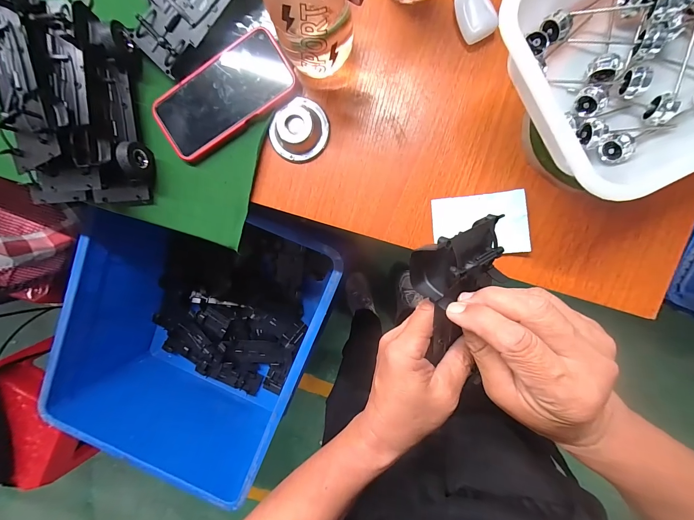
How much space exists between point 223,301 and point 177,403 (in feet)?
1.410

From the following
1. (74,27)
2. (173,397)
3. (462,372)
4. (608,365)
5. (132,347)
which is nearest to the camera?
(608,365)

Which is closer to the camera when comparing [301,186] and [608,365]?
[608,365]

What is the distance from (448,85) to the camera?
34.1cm

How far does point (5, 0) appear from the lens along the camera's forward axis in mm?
295

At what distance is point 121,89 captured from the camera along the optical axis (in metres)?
0.347

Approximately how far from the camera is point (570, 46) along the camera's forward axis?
0.896ft

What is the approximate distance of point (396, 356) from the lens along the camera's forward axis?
0.218 meters

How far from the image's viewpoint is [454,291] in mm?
210

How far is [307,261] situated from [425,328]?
0.624m

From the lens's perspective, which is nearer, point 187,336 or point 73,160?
point 73,160

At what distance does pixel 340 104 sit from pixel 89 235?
0.537 meters

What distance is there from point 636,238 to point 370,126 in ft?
1.059

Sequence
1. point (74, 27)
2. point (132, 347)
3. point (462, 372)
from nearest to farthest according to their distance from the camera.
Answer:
point (462, 372), point (74, 27), point (132, 347)

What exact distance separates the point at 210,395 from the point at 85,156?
0.924m

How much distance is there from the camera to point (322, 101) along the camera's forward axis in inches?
13.98

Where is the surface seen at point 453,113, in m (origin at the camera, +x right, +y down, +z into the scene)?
(0.121, -0.167, 0.343)

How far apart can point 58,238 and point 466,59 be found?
2.629 feet

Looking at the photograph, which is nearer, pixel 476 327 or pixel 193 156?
pixel 476 327

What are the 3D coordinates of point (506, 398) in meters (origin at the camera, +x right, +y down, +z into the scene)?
(0.099, 0.086, 0.188)

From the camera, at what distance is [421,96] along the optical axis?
345 millimetres

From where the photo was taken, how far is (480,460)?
0.331 m

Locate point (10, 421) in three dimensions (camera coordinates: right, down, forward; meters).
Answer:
(-0.865, 0.415, 0.778)
